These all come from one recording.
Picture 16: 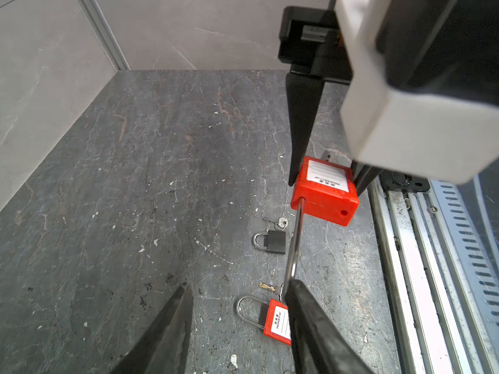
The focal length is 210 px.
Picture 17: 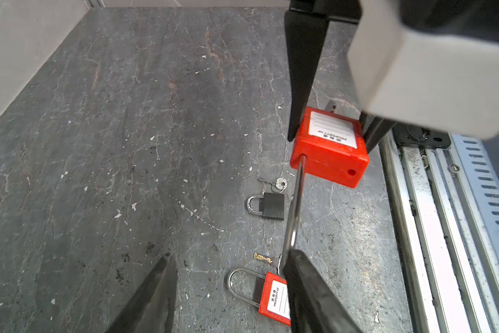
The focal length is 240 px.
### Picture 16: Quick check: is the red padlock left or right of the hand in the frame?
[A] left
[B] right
B

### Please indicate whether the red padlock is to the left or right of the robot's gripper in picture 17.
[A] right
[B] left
A

